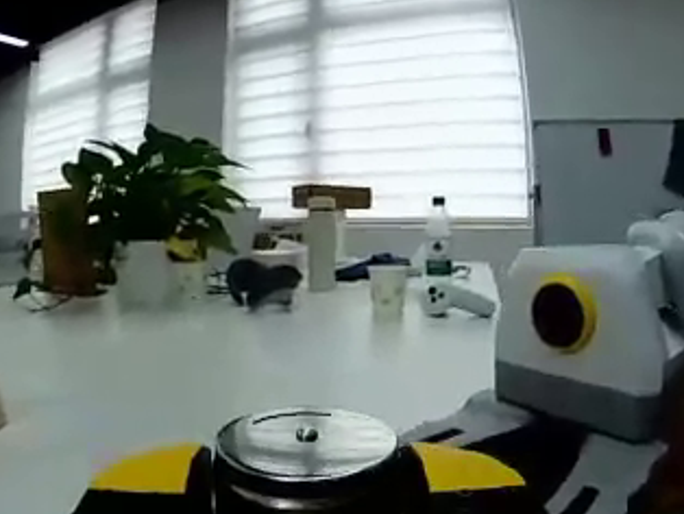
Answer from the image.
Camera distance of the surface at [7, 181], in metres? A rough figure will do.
Depth: 3.44 m.

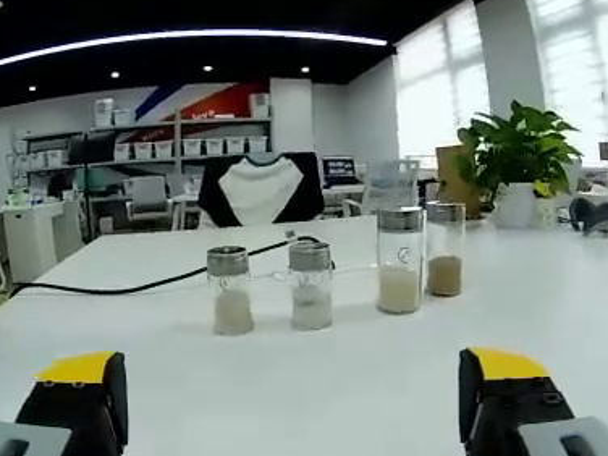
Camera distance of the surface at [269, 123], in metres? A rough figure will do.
Depth: 4.98 m.

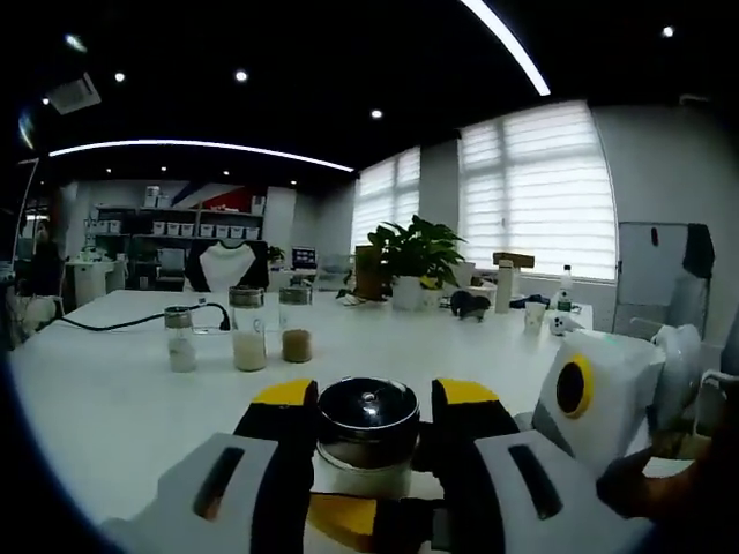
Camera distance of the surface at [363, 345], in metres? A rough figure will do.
Depth: 0.48 m.

